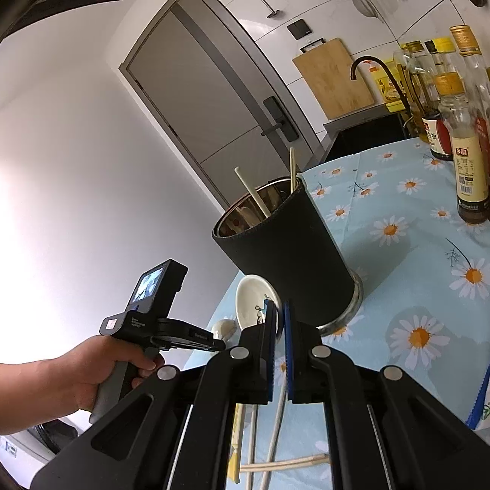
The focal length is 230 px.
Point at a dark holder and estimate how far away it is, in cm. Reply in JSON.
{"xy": [290, 247], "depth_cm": 20.2}
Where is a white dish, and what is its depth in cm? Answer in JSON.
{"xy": [254, 288], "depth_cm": 13.7}
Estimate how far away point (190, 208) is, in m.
1.578
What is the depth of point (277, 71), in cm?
89.1
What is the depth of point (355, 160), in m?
0.589
